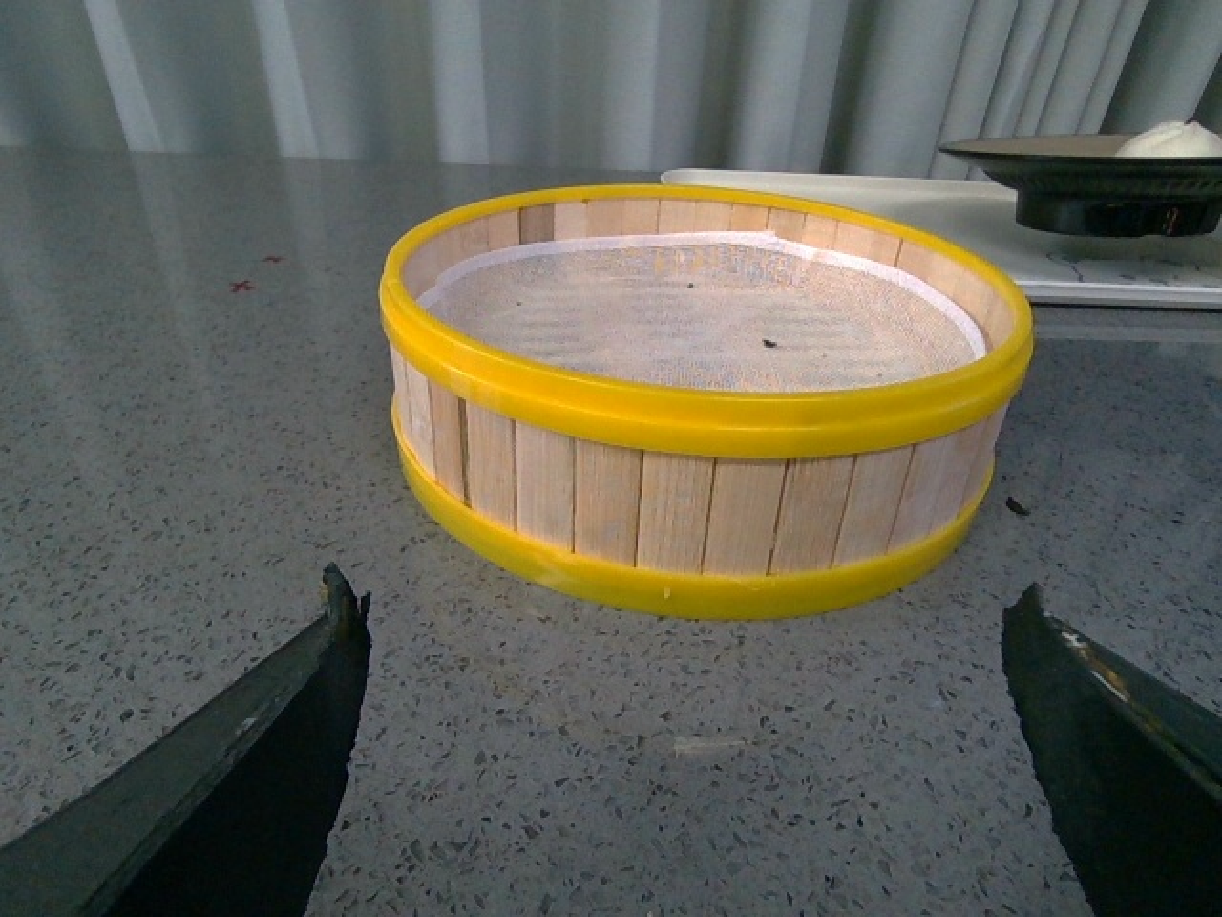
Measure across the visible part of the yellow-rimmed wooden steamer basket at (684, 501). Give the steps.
Real size ≈ 17.5 cm
Edge pixels: (394, 364), (995, 439)
Size in the image = √((995 - 394)² + (439 - 364)²) = 606 px
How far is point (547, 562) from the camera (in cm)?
21.1
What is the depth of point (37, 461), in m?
0.259
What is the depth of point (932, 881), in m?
0.148
